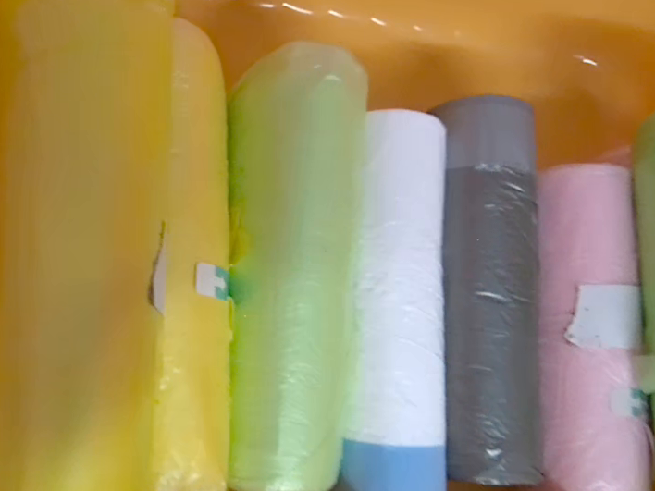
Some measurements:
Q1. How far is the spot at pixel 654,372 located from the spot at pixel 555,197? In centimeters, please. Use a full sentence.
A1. A straight line from the spot at pixel 654,372 to the spot at pixel 555,197 would be 7.3 centimeters long.

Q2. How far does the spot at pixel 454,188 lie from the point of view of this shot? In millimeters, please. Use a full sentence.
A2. The spot at pixel 454,188 is at a depth of 263 millimeters.

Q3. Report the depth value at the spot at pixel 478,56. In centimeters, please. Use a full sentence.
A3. The spot at pixel 478,56 sits 32.5 centimeters from the camera.

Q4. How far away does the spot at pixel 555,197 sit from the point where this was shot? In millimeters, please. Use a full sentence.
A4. The estimated depth of the spot at pixel 555,197 from the camera is 279 millimeters.

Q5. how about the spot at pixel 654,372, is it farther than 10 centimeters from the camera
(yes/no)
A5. yes

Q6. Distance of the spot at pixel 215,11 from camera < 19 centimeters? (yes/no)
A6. no

